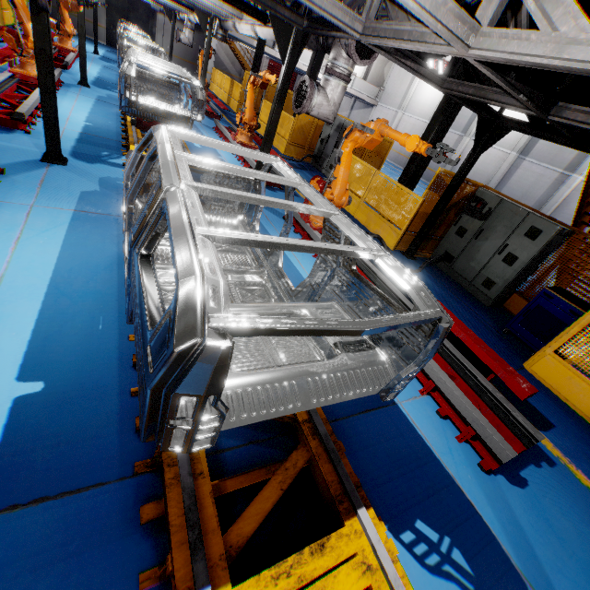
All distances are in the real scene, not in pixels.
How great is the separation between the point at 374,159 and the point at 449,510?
10.6 metres

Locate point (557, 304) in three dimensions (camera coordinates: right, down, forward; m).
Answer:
(4.95, 0.18, 5.56)

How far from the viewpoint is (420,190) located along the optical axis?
20156 millimetres

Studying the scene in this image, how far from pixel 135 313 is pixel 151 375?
2.09 feet

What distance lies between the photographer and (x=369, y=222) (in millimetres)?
8844

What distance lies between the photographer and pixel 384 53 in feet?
14.9

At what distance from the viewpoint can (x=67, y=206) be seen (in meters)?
4.43

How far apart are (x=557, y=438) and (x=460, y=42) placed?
5106mm

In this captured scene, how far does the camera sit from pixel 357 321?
4.67 feet

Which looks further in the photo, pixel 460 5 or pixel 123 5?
pixel 123 5

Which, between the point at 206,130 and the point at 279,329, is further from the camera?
the point at 206,130

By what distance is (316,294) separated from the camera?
10.5 feet

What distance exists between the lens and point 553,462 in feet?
12.4

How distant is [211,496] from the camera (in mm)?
2012

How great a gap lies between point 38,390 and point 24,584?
125 centimetres

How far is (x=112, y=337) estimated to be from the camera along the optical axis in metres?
2.96

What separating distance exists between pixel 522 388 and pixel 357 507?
9.37 ft

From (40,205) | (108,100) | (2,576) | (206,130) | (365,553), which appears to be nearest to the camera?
(2,576)

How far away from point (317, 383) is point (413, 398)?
2423mm

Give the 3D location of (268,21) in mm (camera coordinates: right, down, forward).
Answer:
(-607, -6312, 6812)

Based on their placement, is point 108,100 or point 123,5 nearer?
point 108,100

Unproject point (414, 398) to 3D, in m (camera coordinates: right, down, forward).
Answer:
(1.53, 1.33, 3.79)

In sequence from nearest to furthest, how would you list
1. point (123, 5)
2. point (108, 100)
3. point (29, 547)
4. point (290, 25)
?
1. point (29, 547)
2. point (290, 25)
3. point (108, 100)
4. point (123, 5)
